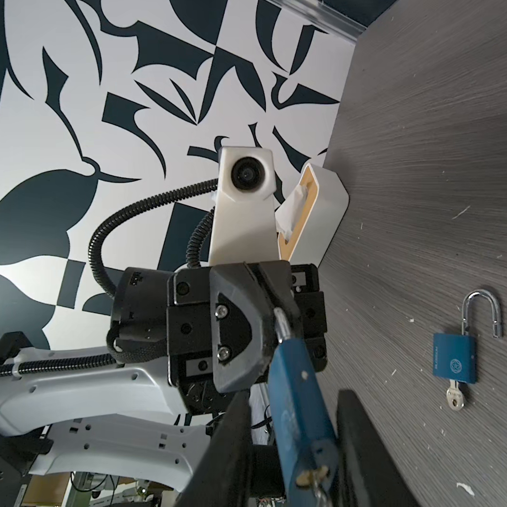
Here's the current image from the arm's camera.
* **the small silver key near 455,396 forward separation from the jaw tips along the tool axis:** 11.4 cm
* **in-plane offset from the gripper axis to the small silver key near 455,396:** Right: 13.5 cm, down: 15.2 cm
